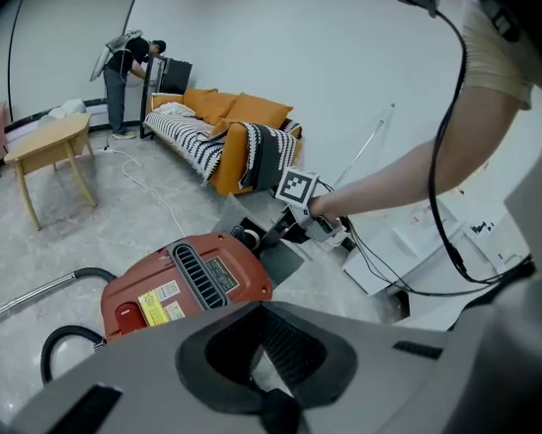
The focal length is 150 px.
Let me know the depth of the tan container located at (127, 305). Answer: I can't see the tan container here.
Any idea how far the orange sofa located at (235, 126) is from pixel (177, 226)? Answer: My estimate is 0.600 m.
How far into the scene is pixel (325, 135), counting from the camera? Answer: 1.060 m, roughly.
